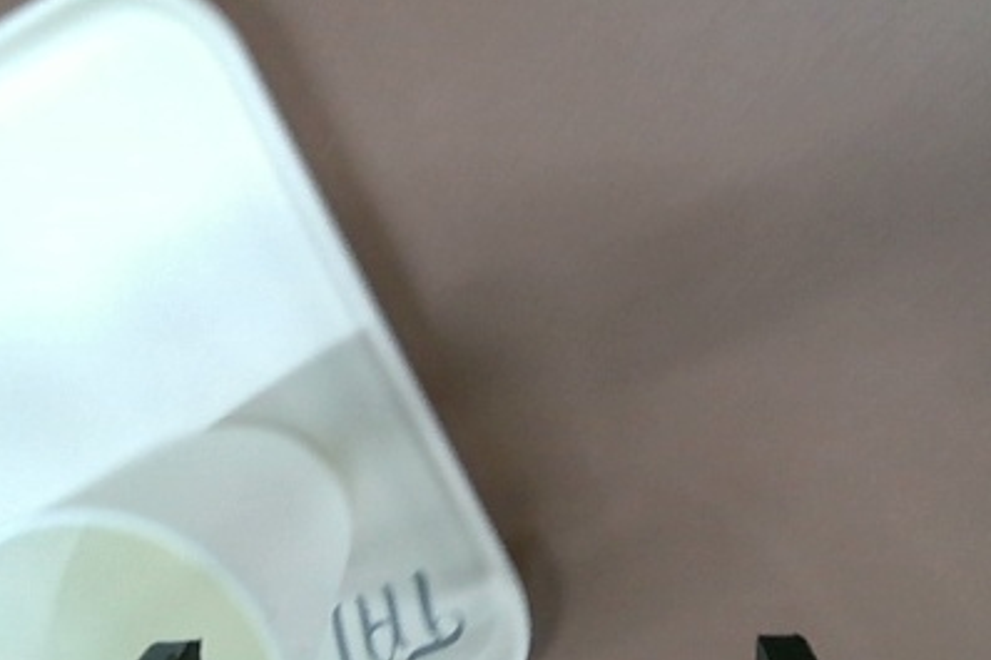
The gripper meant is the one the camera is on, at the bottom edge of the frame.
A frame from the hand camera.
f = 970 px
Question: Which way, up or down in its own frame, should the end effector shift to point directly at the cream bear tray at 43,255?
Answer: It's up in the gripper's frame.

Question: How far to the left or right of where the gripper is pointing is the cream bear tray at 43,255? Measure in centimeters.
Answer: Looks like 12.1 centimeters left.

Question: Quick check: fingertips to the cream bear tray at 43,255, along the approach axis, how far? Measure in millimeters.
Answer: Looks like 99 millimeters.

